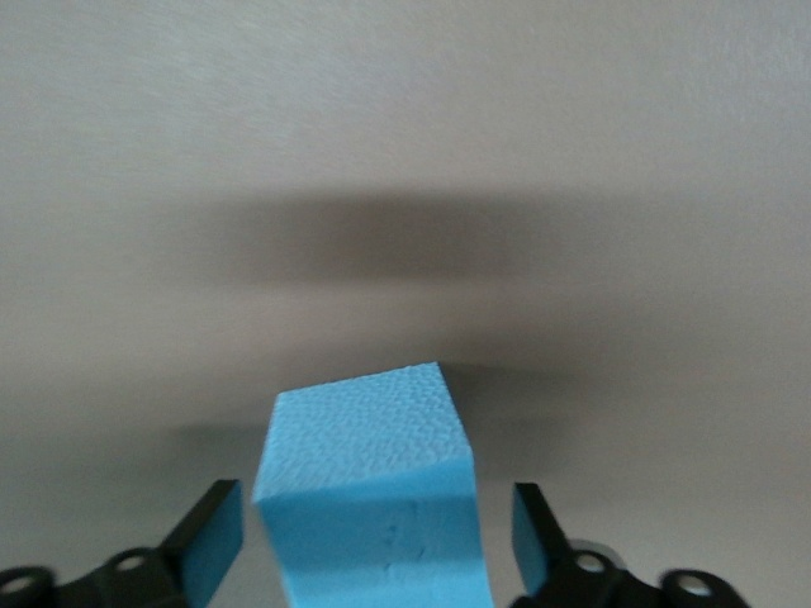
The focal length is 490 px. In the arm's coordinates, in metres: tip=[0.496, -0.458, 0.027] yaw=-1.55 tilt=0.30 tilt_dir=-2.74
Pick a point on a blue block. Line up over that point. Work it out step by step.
Blue block: pixel (374, 488)
Going straight down, the gripper lands at: (378, 495)
Offset right in the picture ≈ -0.001 m
Offset up in the picture ≈ 0.028 m
Picture right, in the arm's axes = (cos(yaw), sin(yaw)) = (cos(-1.55), sin(-1.55)) = (0.021, -1.000)
Picture up, in the arm's axes = (-sin(yaw), cos(yaw)) = (1.000, 0.021)
Move = offset right × picture right + offset up × picture up = -0.001 × (0.021, -1.000) + 0.028 × (1.000, 0.021) = (0.028, 0.002) m
Target = tip + move = (0.496, -0.458) + (0.028, 0.002) = (0.524, -0.456) m
Distance to move = √(0.028² + 0.002²) = 0.028 m
Lined up before moving (within 0.02 m)? 0.028 ≥ 0.02, so no
